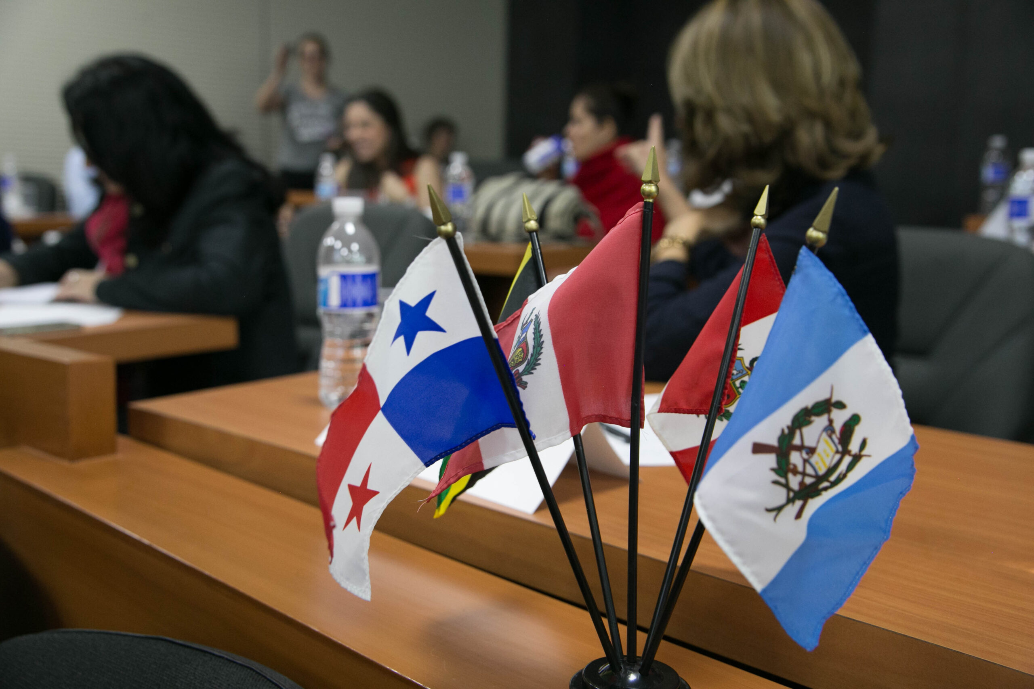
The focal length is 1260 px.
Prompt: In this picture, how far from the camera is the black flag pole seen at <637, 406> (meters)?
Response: Approx. 0.684 meters.

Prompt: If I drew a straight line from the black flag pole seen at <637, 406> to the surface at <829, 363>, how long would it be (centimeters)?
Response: Approx. 11.0 centimeters.

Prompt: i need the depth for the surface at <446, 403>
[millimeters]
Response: Approx. 712 millimeters.

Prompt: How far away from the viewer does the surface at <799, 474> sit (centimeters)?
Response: Approx. 62.5 centimeters.

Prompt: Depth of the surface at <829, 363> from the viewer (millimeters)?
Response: Approx. 625 millimeters.

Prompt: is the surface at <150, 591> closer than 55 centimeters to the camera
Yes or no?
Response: No.

